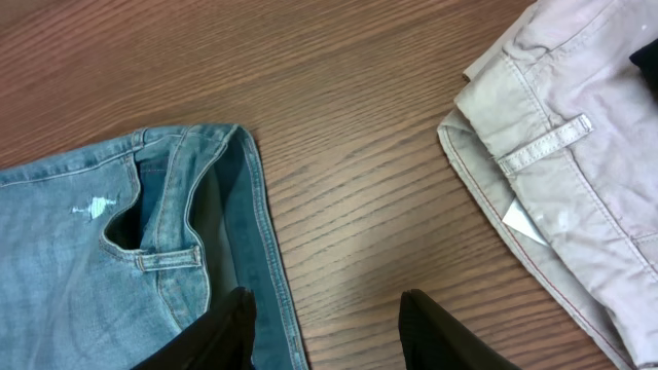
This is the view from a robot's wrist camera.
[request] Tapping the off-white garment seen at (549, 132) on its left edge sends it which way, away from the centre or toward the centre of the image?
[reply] Away from the centre
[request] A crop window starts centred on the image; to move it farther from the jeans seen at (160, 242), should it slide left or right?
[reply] Right
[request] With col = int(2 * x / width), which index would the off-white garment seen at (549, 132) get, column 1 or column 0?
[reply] Column 1
